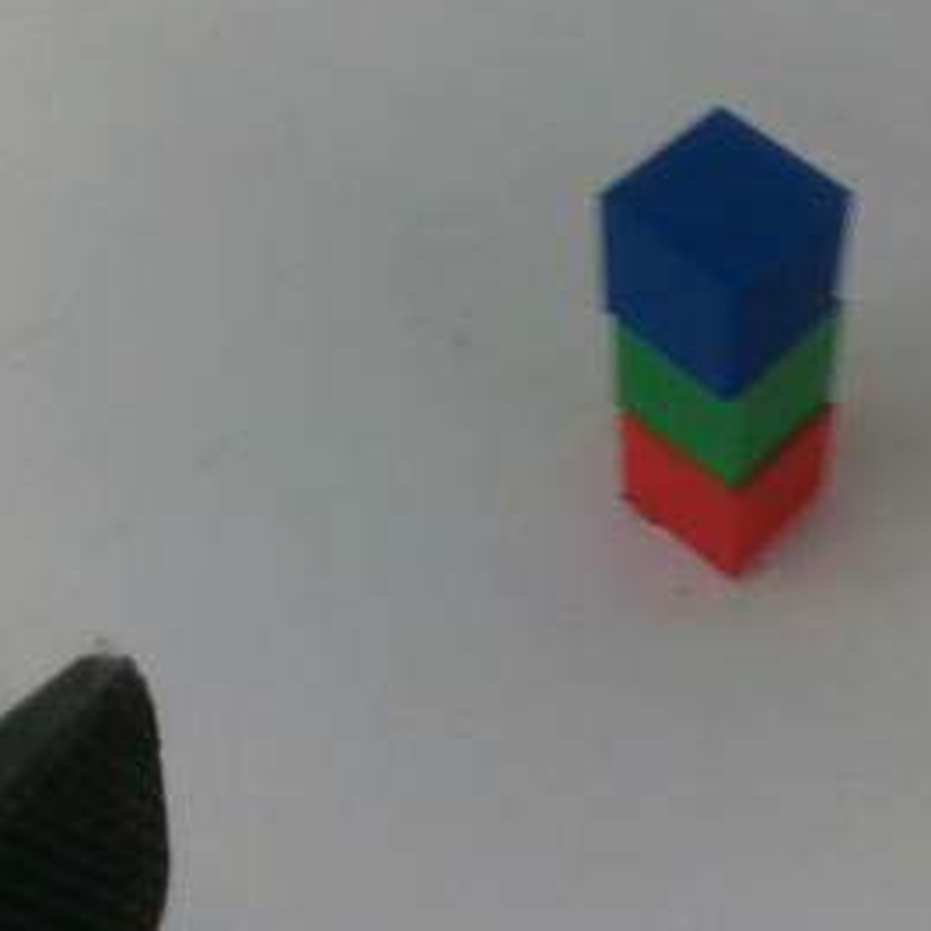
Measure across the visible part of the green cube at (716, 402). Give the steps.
Physical size ≈ 6.2 cm
Edge pixels: (626, 410), (829, 393)
Apparent size = sqrt((829 - 626)^2 + (410 - 393)^2) = 204 px
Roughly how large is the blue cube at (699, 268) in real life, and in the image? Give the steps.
Physical size ≈ 6.6 cm
Edge pixels: (637, 331), (803, 165)
Apparent size = sqrt((803 - 637)^2 + (331 - 165)^2) = 235 px
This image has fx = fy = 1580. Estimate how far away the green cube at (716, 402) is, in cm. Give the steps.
Depth = focal length * physical size / apparent size = 1580 * 6.2 / 204 = 48.0 cm
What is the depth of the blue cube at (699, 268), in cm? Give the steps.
Depth = focal length * physical size / apparent size = 1580 * 6.6 / 235 = 44.4 cm
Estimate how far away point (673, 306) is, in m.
0.429
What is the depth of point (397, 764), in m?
0.493
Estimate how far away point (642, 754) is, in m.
0.490
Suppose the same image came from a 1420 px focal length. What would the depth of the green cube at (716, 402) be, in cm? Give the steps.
Depth = focal length * physical size / apparent size = 1420 * 6.2 / 204 = 43.2 cm
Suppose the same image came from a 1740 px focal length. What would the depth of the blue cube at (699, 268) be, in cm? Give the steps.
Depth = focal length * physical size / apparent size = 1740 * 6.6 / 235 = 48.9 cm
